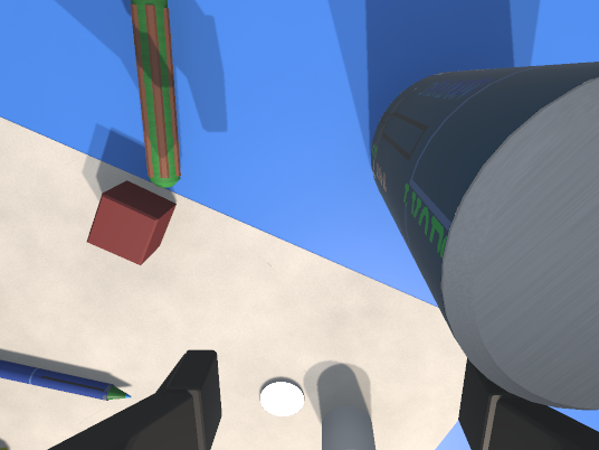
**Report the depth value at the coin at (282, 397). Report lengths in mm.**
226 mm.

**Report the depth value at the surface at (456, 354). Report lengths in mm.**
213 mm.

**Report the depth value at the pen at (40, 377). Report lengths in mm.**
223 mm.

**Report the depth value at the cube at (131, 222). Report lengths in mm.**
171 mm.

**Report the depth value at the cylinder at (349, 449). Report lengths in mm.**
199 mm.

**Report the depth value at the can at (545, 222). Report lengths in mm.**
62 mm.

